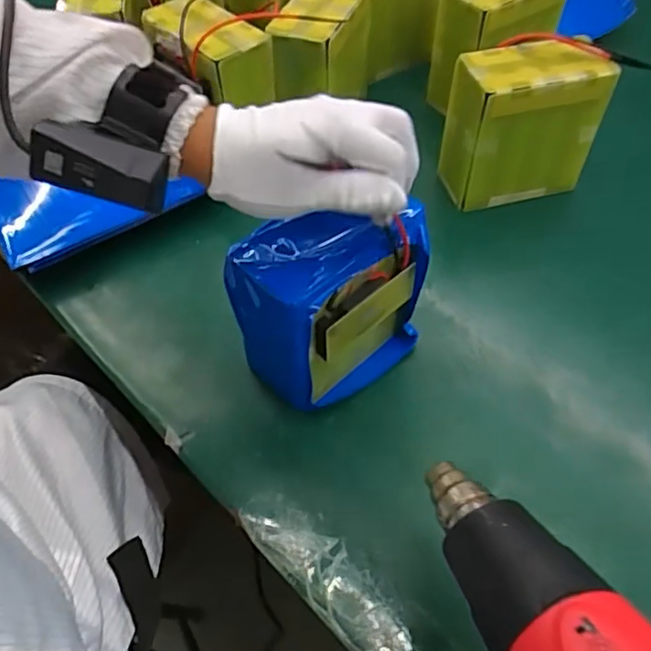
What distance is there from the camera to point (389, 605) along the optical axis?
1.348 feet

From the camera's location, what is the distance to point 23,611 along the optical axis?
0.971 feet

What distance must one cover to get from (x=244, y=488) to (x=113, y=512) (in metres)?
0.152

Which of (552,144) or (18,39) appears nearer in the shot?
(18,39)

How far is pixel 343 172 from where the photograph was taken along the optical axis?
351mm

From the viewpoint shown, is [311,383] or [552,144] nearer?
[311,383]

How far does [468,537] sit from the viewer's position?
31.6cm

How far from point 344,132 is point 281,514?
28.3 centimetres

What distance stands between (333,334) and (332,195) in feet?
0.390

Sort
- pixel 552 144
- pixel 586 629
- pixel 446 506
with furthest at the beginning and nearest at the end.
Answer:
pixel 552 144
pixel 446 506
pixel 586 629

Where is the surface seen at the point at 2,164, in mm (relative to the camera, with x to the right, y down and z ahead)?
(-188, -94, 346)

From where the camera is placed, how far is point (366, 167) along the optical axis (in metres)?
0.351

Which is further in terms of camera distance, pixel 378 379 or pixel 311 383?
pixel 378 379

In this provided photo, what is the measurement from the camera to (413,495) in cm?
46.7

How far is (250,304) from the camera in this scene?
446 mm

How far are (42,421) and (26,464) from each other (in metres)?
0.056

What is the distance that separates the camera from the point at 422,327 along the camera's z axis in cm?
56.7

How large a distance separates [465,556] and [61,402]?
41.9 centimetres

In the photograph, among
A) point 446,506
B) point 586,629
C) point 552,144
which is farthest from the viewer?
point 552,144

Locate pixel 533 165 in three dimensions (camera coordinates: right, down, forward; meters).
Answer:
(0.222, -0.170, 0.635)

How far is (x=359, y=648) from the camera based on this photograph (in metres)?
0.400

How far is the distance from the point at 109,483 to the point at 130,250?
23.4 cm

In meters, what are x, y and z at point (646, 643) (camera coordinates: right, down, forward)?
(0.131, 0.130, 0.243)
